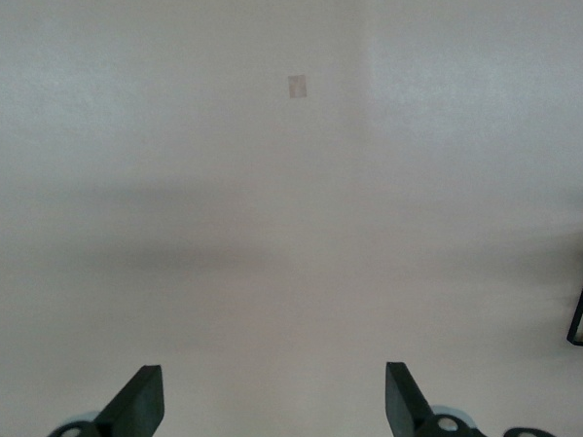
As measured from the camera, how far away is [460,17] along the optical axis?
50.5 centimetres

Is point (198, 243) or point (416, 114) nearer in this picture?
point (416, 114)

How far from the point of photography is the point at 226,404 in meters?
0.64

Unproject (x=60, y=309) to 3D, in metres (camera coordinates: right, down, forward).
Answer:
(-0.374, 0.147, 0.612)

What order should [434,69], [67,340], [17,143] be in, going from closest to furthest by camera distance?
[434,69], [17,143], [67,340]

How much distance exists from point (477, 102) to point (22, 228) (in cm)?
70.1

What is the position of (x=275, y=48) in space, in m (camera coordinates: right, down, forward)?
(-0.021, -0.233, 0.520)

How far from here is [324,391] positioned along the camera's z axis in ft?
2.08

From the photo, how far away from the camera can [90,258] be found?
0.59 meters

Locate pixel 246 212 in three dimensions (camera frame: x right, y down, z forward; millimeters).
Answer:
(-67, -8, 570)

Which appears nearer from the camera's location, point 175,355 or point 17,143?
point 17,143

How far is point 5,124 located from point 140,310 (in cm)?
33.6

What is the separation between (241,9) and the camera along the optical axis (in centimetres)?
51.0

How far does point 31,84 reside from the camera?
0.54m

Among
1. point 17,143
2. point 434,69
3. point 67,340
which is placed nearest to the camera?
point 434,69

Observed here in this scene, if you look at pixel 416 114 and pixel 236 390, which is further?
pixel 236 390

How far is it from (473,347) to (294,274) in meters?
0.32

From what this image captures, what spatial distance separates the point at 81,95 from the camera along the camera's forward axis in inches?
21.26

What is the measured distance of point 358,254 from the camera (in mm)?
580

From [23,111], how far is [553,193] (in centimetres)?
78.2

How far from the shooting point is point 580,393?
0.62 meters

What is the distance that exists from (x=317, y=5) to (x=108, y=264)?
48.8cm

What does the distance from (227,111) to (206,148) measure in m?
0.06
